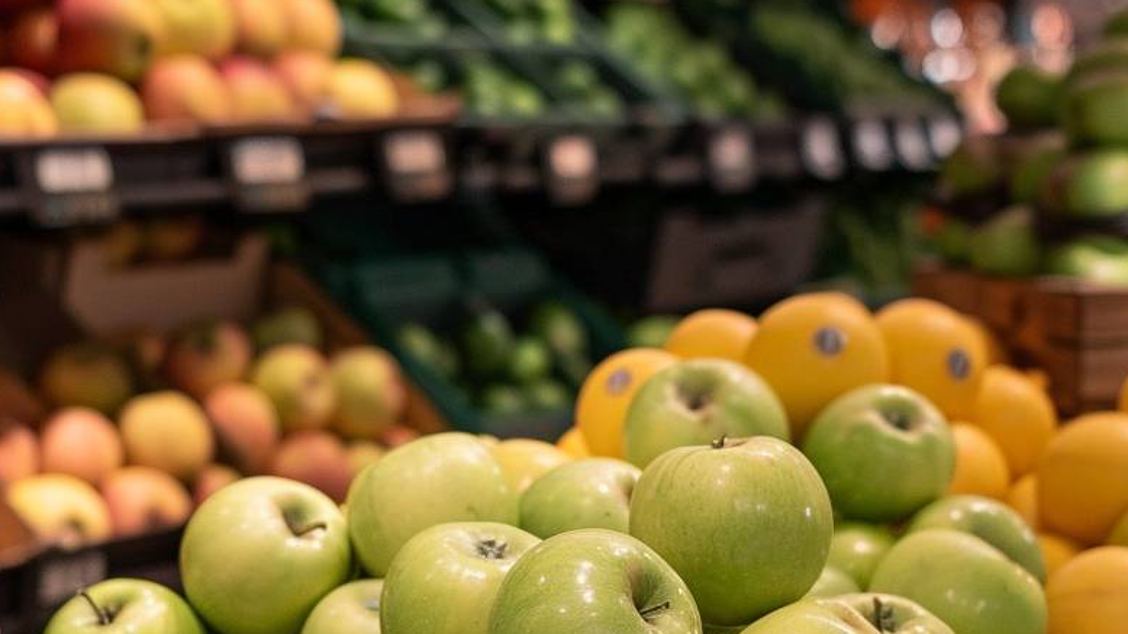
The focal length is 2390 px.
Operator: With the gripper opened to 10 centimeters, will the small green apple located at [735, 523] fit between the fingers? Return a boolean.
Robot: True
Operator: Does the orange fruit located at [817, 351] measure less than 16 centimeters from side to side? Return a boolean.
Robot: True
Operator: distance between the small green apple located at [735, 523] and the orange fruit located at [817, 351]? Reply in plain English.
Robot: Estimated: 26.1 centimeters.
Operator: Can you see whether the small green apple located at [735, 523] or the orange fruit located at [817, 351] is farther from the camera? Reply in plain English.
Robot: The orange fruit sits farther back.
